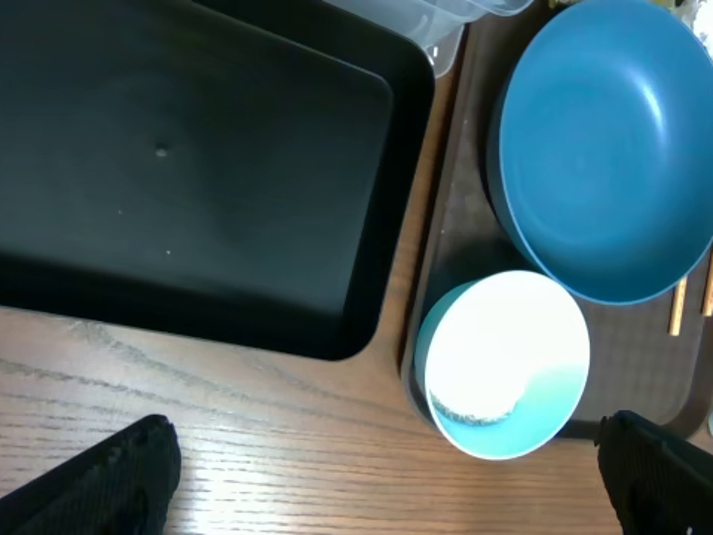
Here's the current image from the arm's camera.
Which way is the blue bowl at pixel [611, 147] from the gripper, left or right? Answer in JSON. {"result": "right"}
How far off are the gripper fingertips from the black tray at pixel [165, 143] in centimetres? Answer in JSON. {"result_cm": 23.2}
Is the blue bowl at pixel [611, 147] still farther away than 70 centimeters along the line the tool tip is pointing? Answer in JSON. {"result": false}
